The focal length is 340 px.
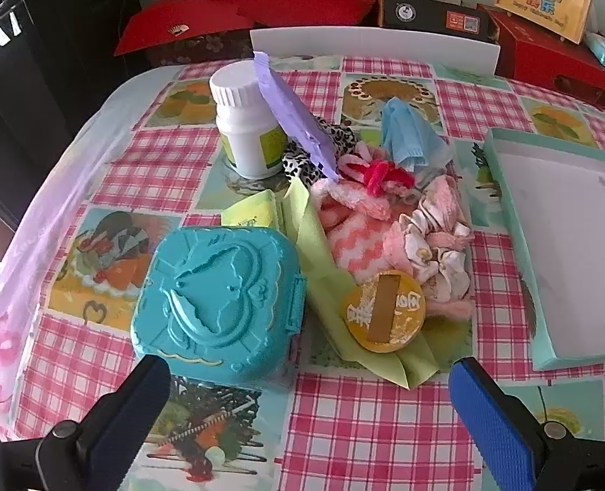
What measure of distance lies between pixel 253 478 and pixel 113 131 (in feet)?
1.439

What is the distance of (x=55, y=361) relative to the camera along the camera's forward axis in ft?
0.722

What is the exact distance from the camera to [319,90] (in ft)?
1.269

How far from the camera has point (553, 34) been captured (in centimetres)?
45.1

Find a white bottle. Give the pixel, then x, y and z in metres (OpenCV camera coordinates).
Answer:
[245, 126], at (-0.046, -0.096, 0.258)

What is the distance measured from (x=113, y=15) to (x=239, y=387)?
779 mm

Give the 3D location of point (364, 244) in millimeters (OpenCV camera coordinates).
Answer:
(43, -1, 231)

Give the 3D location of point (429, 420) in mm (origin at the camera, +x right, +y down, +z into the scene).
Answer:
(82, 112, 183)

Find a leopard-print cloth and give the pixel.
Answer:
(301, 159)

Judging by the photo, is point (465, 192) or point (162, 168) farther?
point (162, 168)

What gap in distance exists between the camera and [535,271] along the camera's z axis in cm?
22.5

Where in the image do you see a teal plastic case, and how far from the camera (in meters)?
(219, 301), 0.149 meters

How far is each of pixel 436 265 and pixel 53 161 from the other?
0.899 m

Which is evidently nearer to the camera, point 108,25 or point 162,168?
point 162,168

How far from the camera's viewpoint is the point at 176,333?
143 mm

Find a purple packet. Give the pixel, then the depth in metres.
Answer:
[295,115], 0.203 metres

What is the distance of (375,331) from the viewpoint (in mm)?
189

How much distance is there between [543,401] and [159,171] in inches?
15.93

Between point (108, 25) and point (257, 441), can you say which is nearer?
point (257, 441)

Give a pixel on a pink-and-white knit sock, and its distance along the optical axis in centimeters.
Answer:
(349,240), 23.1 centimeters

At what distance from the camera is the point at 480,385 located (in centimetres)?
8.3

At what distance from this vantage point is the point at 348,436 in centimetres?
18.4

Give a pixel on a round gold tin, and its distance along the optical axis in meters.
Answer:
(383, 311), 0.193 meters
